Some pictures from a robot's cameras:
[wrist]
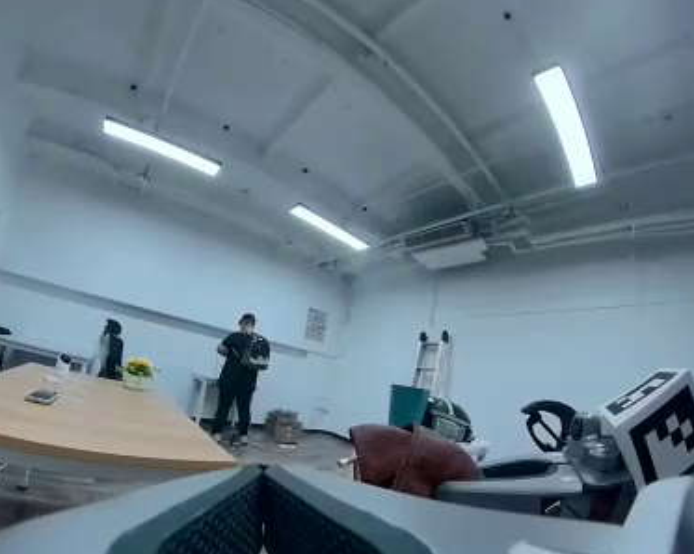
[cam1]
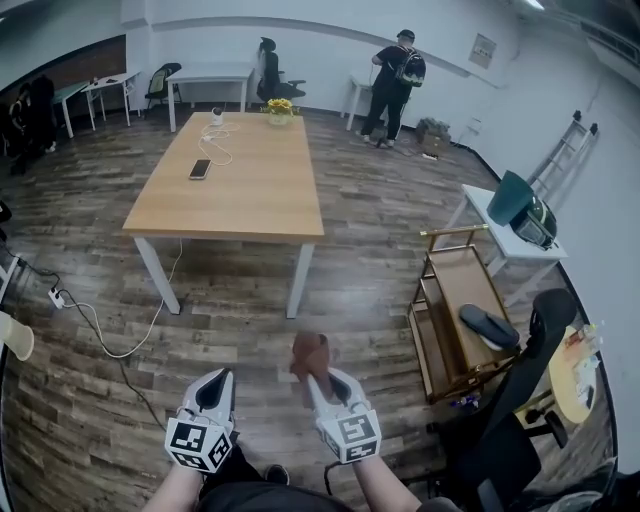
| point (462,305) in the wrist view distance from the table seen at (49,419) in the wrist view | 4.2 meters. |
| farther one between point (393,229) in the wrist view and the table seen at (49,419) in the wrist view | Point (393,229) in the wrist view. |
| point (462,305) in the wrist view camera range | 3.9 meters. |
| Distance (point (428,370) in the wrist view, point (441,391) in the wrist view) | 0.3 meters. |
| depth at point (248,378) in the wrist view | 3.0 meters. |
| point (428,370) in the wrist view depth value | 3.8 meters. |
